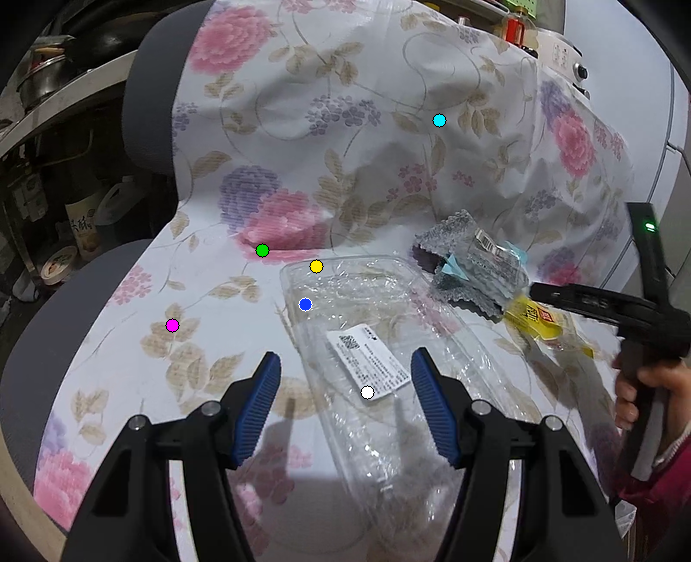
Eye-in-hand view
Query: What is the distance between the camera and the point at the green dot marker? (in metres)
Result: Approximately 0.295 metres
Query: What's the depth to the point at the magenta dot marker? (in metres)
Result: Approximately 0.190 metres
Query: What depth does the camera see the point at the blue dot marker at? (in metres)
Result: Approximately 0.232 metres
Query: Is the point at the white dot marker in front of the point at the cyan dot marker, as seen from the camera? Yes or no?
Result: Yes
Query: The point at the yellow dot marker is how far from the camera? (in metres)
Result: Approximately 0.280 metres
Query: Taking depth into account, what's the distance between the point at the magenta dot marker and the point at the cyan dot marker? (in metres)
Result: Approximately 0.329 metres
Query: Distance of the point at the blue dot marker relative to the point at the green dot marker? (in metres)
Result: Approximately 0.105 metres
